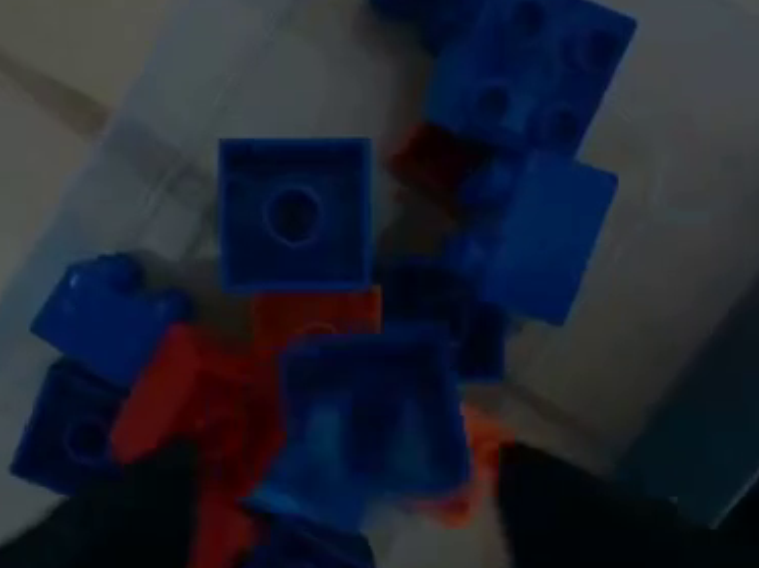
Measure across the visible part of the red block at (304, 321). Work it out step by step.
Physical size ≈ 3.1 cm
Endpoints: (252, 324), (378, 317)
Apparent size = √((378 − 252)² + (324 − 317)²) = 126 px
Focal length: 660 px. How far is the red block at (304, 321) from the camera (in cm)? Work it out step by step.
Depth = focal length × physical size ÷ apparent size = 660 × 3.1 ÷ 126 = 16.2 cm
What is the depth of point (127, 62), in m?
0.177
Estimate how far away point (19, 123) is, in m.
0.180
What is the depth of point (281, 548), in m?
0.180
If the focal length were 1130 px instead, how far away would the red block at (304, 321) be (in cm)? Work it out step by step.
Depth = focal length × physical size ÷ apparent size = 1130 × 3.1 ÷ 126 = 27.8 cm
